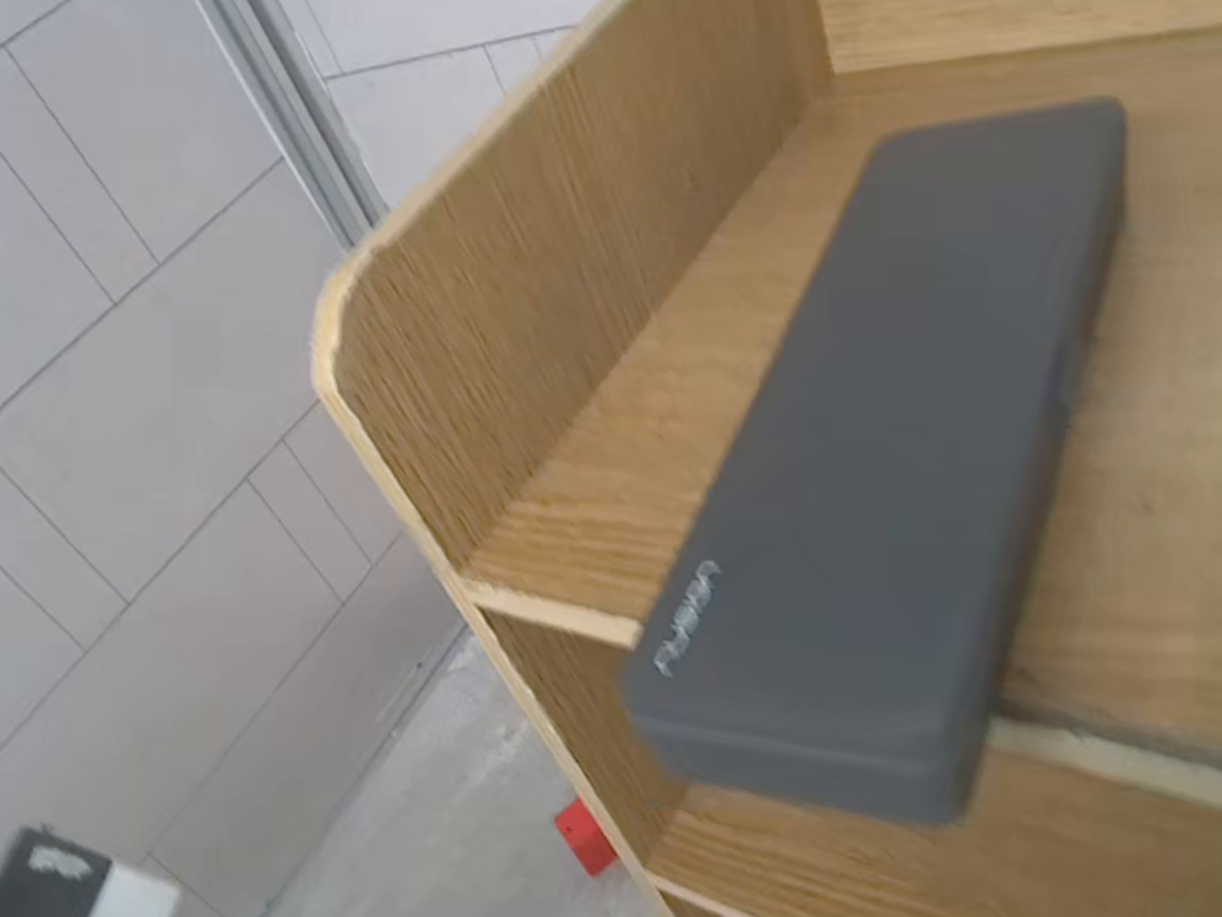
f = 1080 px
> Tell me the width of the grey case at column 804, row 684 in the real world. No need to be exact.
7 cm
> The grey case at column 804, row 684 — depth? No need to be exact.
20 cm
